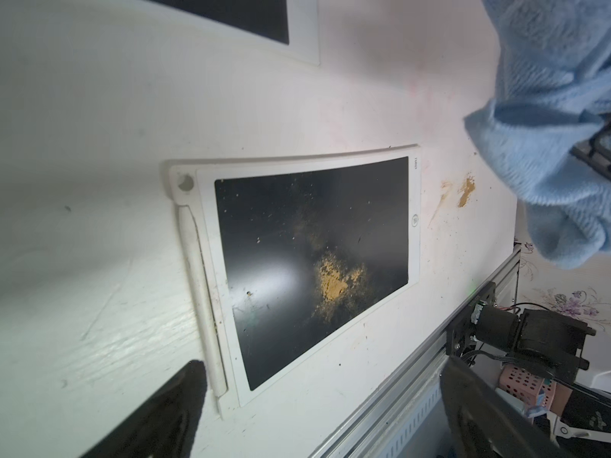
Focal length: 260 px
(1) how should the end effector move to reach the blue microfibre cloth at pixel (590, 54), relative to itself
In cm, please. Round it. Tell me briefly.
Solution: 11 cm right, 10 cm up and 6 cm forward, gripper frame.
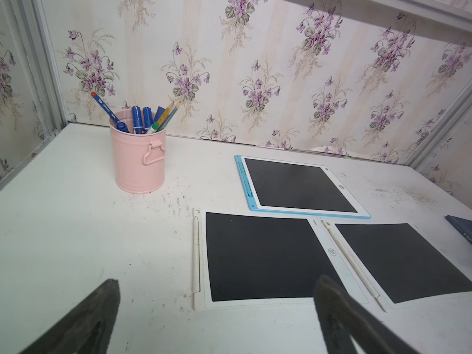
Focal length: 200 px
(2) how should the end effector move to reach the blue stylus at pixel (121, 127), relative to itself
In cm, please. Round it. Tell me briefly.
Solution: 15 cm left, 1 cm up and 24 cm forward, gripper frame.
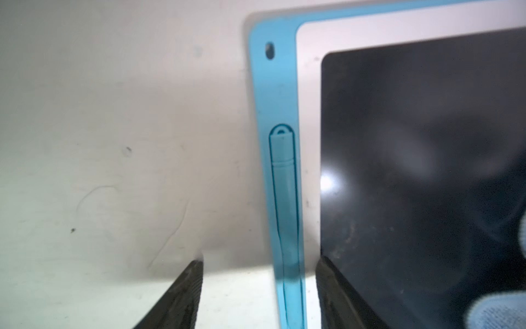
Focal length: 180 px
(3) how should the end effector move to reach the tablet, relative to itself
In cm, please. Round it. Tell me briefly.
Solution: 5 cm right, 8 cm up and 0 cm forward, gripper frame.
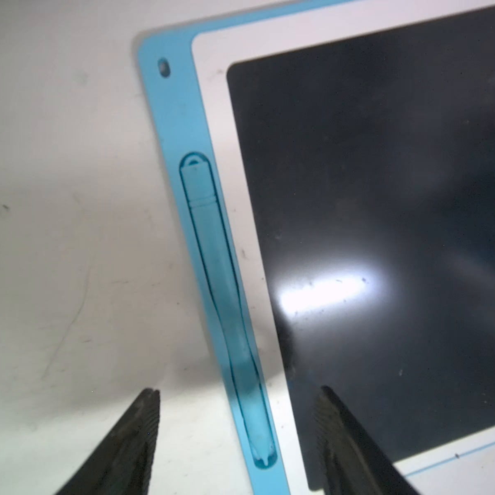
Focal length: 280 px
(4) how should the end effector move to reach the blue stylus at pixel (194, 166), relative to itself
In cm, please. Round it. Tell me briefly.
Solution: 1 cm left, 7 cm up and 3 cm forward, gripper frame.
